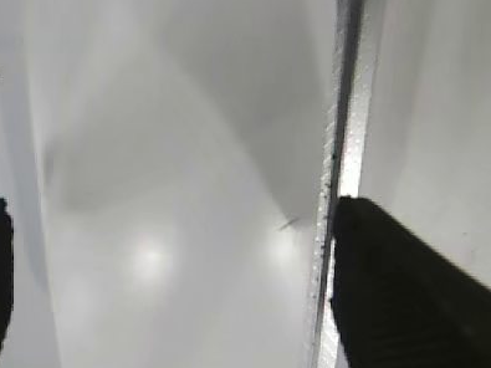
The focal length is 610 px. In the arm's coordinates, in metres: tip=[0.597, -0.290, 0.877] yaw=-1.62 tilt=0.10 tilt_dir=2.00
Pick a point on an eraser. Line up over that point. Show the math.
Eraser: pixel (180, 172)
Where the gripper would land: (175, 179)
Offset right in the picture ≈ 0.001 m
Offset up in the picture ≈ 0.002 m
Picture right, in the arm's axes = (cos(yaw), sin(yaw)) = (cos(-1.62), sin(-1.62)) = (-0.049, -0.999)
Picture up, in the arm's axes = (-sin(yaw), cos(yaw)) = (0.999, -0.049)
Move = offset right * picture right + offset up * picture up = 0.001 * (-0.049, -0.999) + 0.002 * (0.999, -0.049) = (0.002, -0.001) m
Goal = tip + move = (0.597, -0.290) + (0.002, -0.001) = (0.599, -0.291) m
Distance to move = sqrt(0.002^2 + (-0.001)^2) = 0.002 m
Lined up already (within 0.02 m)? 0.002 < 0.02, so yes
